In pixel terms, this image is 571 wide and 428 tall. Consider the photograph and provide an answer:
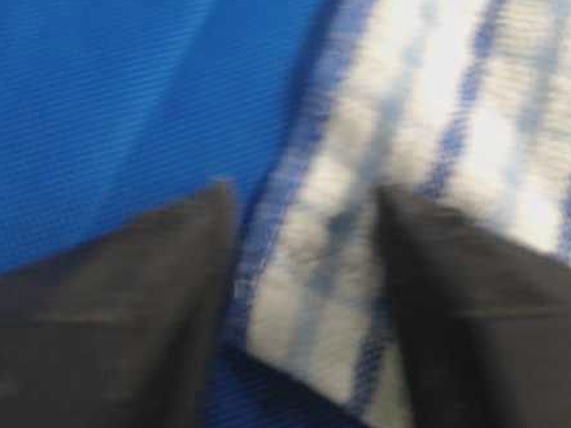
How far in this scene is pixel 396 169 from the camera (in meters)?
0.135

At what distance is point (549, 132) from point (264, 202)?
0.052m

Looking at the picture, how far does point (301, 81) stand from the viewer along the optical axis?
0.144 metres

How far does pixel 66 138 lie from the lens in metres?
0.136

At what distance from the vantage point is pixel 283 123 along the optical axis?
14.2cm

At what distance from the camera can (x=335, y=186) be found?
13.5 centimetres

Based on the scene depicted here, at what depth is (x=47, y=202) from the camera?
134 millimetres

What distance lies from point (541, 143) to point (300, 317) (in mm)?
52

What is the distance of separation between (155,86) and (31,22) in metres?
0.024

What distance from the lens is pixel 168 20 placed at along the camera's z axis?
14.3cm

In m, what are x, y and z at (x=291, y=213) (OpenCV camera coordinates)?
(0.001, 0.000, 0.134)

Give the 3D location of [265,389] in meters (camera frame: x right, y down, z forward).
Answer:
(-0.003, 0.029, 0.137)

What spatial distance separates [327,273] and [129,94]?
4.5cm

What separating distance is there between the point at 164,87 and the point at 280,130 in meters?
0.021

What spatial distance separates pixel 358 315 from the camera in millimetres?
138

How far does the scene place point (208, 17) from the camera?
145 millimetres

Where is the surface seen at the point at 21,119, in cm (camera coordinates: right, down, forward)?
(-4.4, -1.6, 13.7)

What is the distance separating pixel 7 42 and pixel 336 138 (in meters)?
0.058
